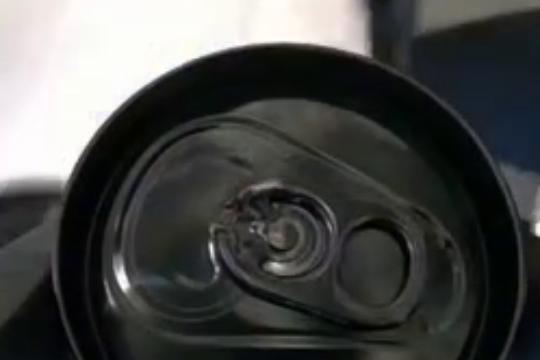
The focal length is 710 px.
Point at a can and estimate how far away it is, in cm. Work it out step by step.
Location: (291, 267)
Endpoints: (55, 275), (523, 275)
Apparent size = 523 - 55 = 468 px
Physical size ≈ 5.6 cm
Depth = focal length × physical size / apparent size = 710 × 5.6 / 468 = 8.5 cm
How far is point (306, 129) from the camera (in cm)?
9.3
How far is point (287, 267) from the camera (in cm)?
8.2
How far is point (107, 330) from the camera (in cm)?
8.1
